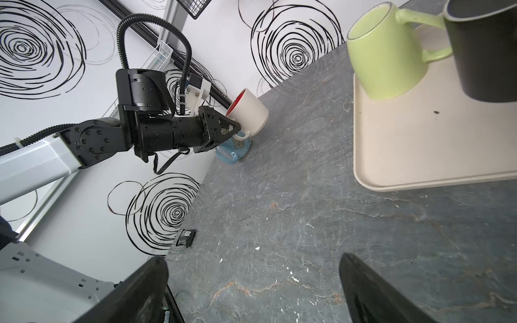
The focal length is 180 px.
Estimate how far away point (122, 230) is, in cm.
66.0
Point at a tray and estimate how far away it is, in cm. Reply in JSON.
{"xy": [431, 137], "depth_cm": 21.6}
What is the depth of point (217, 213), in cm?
53.3
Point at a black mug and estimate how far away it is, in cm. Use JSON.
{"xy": [465, 14], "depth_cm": 15.5}
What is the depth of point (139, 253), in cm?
68.4
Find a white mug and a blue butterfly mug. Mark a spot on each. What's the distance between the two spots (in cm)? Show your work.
White mug: at (246, 111), depth ≈ 41.0 cm
Blue butterfly mug: at (234, 148), depth ≈ 56.2 cm
Gap across the image ≈ 8.2 cm
Depth gap = 56.2 − 41.0 = 15.2 cm
Total distance = √(gap across the image² + depth gap²) = √(8.2² + 15.2²) = 17.3 cm
